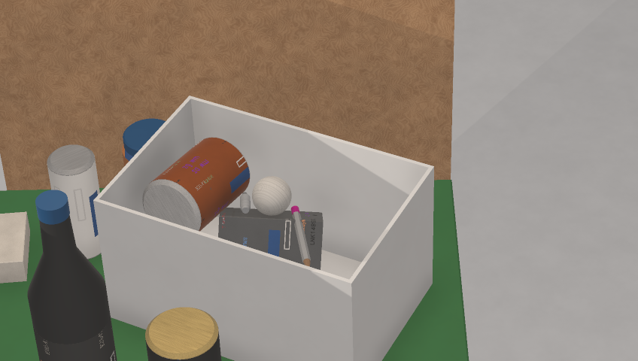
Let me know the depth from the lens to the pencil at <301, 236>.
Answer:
about 6.0 ft
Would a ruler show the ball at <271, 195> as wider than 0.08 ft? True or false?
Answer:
true
